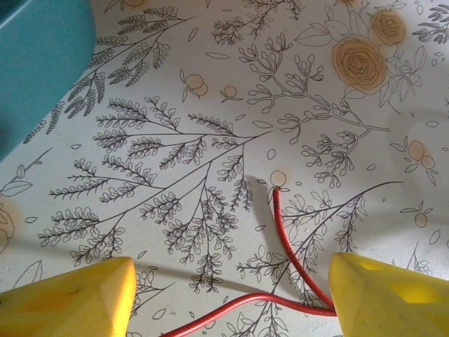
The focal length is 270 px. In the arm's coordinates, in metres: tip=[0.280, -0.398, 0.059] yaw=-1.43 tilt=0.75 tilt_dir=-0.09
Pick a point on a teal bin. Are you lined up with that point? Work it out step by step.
Teal bin: at (47, 35)
Going straight down, the gripper lands at: (215, 262)
Error right in the picture ≈ -0.064 m
Error up in the picture ≈ 0.076 m
Picture right, in the arm's axes = (cos(yaw), sin(yaw)) = (cos(-1.43), sin(-1.43)) = (0.140, -0.990)
Picture up, in the arm's axes = (-sin(yaw), cos(yaw)) = (0.990, 0.140)
Move = error right × picture right + error up × picture up = -0.064 × (0.140, -0.990) + 0.076 × (0.990, 0.140) = (0.066, 0.074) m
Goal = tip + move = (0.280, -0.398) + (0.066, 0.074) = (0.346, -0.324) m
Distance to move = √(0.066² + 0.074²) = 0.099 m
Lined up (within 0.02 m)? 0.099 ≥ 0.02, so no
